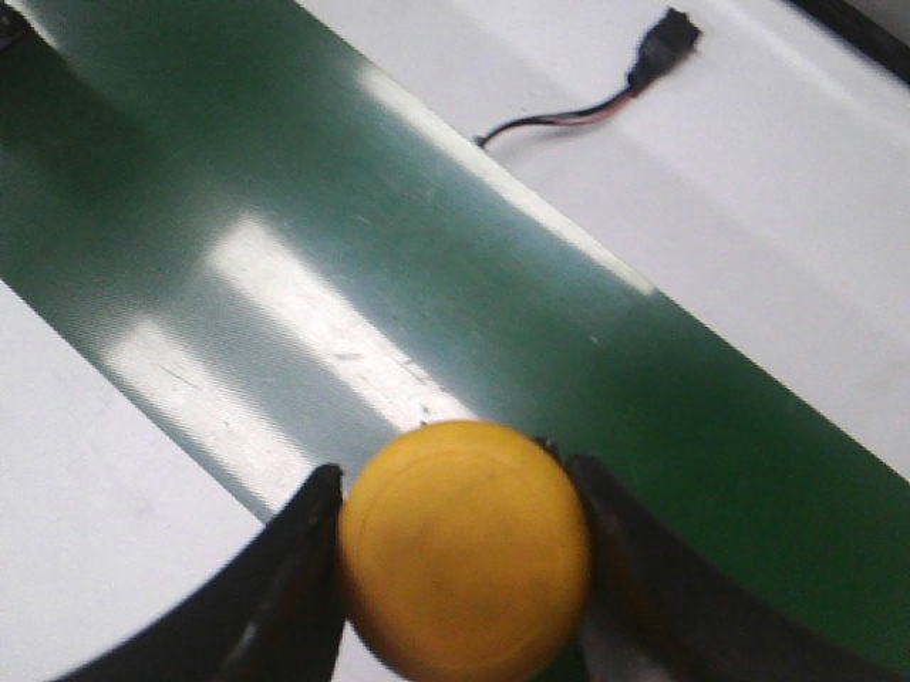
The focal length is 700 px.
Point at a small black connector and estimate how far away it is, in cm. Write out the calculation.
Pixel: (674, 34)
Edges: (643, 38), (672, 68)
Size in the image = √((672 − 643)² + (68 − 38)²) = 42 px
Real size ≈ 2.0 cm
Depth = focal length × real size / size in the image = 700 × 2.0 / 42 = 33.3 cm
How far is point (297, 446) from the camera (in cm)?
23.5
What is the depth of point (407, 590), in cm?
9.0
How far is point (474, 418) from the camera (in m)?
0.235
